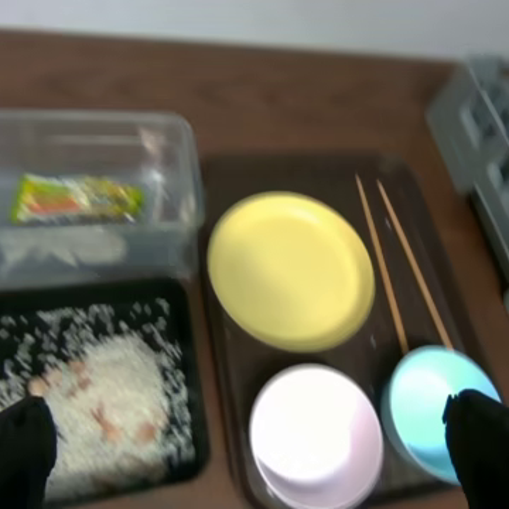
Checking the light-blue bowl at (436, 372) against the white bowl at (317, 443), the one nearer my gripper is the white bowl.
